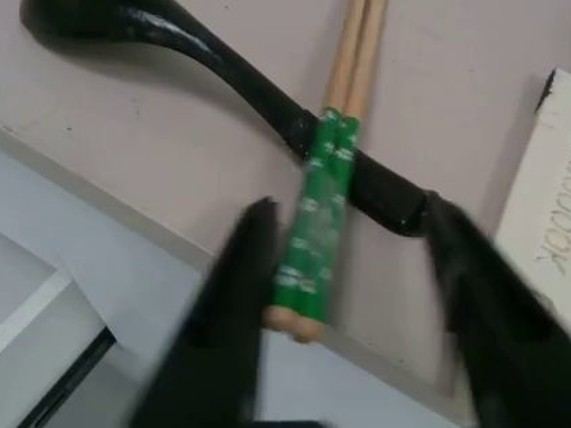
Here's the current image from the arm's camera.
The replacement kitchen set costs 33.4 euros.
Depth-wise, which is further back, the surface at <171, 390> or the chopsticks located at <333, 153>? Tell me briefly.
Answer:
The chopsticks located at <333, 153>.
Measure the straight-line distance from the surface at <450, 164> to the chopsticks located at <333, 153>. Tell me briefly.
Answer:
Close to 2.3 inches.
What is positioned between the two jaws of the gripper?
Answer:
A pair of green-ended chopsticks
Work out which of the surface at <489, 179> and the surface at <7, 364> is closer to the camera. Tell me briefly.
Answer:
the surface at <489, 179>
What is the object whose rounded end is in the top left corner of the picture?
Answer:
A black spoon-like utensil
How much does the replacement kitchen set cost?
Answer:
The replacement kitchen set costs 33.4 euros.
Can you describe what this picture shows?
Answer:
A pair of wooden chopsticks with green patterned ends lies across a black spoon-like utensil on a pale surface, with blurry dark gripper jaws in the foreground.
